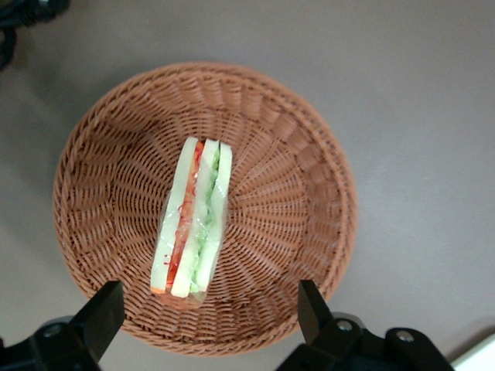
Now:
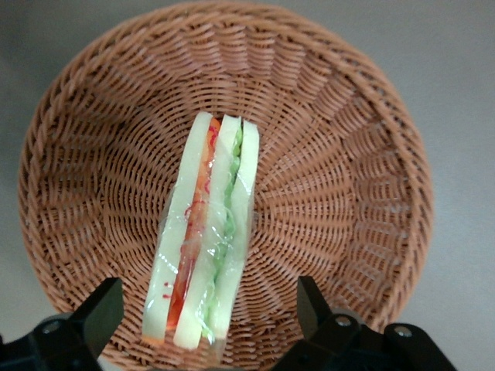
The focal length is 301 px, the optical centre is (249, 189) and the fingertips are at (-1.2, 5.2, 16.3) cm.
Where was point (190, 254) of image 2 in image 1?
[182, 236]
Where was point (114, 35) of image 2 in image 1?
[127, 85]
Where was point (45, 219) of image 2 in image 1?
[72, 218]
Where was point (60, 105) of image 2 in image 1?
[87, 134]
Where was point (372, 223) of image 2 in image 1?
[319, 218]
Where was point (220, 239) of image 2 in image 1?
[203, 227]
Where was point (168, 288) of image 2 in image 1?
[167, 258]
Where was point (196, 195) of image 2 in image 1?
[186, 197]
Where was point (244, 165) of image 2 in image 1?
[221, 175]
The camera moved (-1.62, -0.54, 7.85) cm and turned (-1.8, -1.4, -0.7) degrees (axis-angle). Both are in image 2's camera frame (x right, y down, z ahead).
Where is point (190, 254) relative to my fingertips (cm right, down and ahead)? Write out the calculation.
Match in image 1: (182, 236)
Lens distortion: small
With the camera's turn undone = (182, 236) rotated by (1.8, 1.4, 0.7) degrees = (189, 225)
Disparity in y = 225 - 254 = -29 px
Pixels from centre = 225 - 189 = 36 px
Depth = (focal length × move down - pixels from centre × move ahead) / disparity = (301 × (-0.54) - 36 × 7.85) / (-29) = (-162.54 - 282.6) / (-29) = -445.14 / (-29) = 15.3 cm
Right of the camera = (x - centre x) × depth / focal length = (190 - 249) × 15.3 / 301 = -3.0 cm
Down from the camera = (y - centre y) × depth / focal length = (254 - 189) × 15.3 / 301 = 3.3 cm
From the fingertips = (right, down, depth) - fingertips = (-3.0, 3.3, 15.3) - (-1.2, 5.2, 16.3) = (-1.8, -1.9, -1.0) cm
Would the fingertips close on that exact spot? no
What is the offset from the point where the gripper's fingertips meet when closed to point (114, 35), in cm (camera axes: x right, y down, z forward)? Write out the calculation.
Match in image 1: (127, 85)
Lens distortion: small
With the camera's turn undone = (127, 85) rotated by (1.8, 1.4, 0.7) degrees = (135, 74)
Disparity in y = 74 - 35 = 39 px
Pixels from centre = 74 - 189 = -115 px
Depth = (focal length × move down - pixels from centre × move ahead) / disparity = (301 × (-0.54) - (-115) × 7.85) / 39 = (-162.54 - (-902.75)) / 39 = 740.21 / 39 = 19.0 cm
Right of the camera = (x - centre x) × depth / focal length = (114 - 249) × 19.0 / 301 = -8.5 cm
Down from the camera = (y - centre y) × depth / focal length = (35 - 189) × 19.0 / 301 = -9.7 cm
From the fingertips = (right, down, depth) - fingertips = (-8.5, -9.7, 19.0) - (-1.2, 5.2, 16.3) = (-7.3, -14.9, 2.7) cm
Would the fingertips close on that exact spot? no
